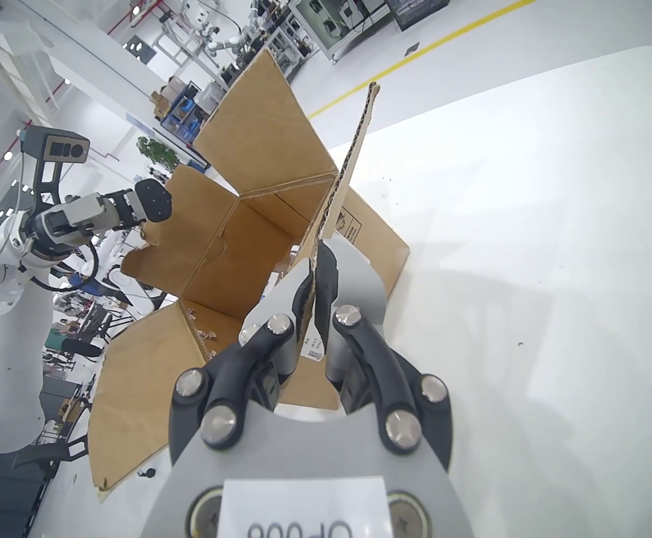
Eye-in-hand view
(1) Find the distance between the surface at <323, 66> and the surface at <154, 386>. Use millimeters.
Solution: Approximately 4400 mm.
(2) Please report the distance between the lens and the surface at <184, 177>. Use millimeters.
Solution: Maybe 407 mm.
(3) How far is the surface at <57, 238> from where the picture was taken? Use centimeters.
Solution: Somewhere near 26.1 cm.
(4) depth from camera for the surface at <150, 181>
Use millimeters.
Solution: Close to 330 mm.
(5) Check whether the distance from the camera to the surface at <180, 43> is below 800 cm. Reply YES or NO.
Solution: YES
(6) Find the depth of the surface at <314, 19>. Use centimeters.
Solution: Close to 279.2 cm.
